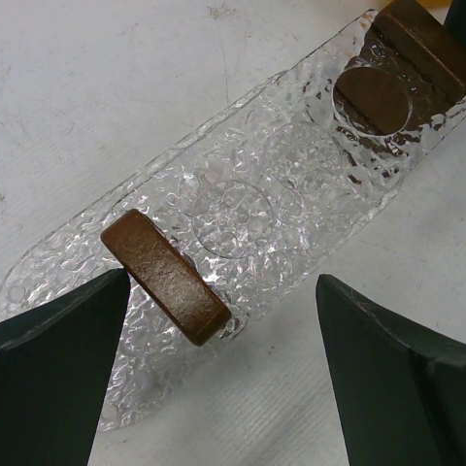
For the fingertips to be even with the brown wooden block at (133, 238), the arm must advance 1.1 cm.
To be in line with the brown wooden block at (133, 238), the fingertips should slide 3.4 cm to the left.
